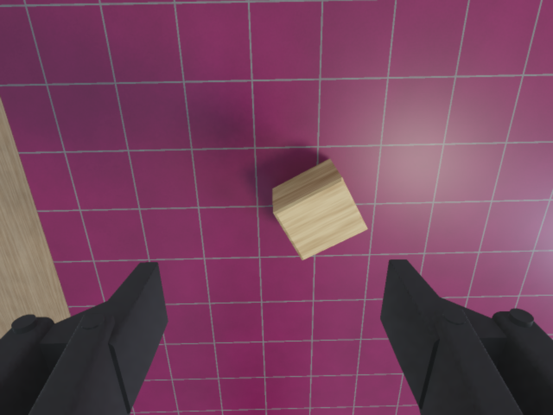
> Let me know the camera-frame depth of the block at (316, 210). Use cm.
17.0 cm
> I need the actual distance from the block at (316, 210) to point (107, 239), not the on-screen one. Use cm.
14.0 cm
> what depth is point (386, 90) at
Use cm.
18.5 cm
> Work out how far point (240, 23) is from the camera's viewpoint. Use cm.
17.1 cm
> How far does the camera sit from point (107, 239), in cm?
21.8 cm
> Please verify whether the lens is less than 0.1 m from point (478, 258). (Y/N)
N
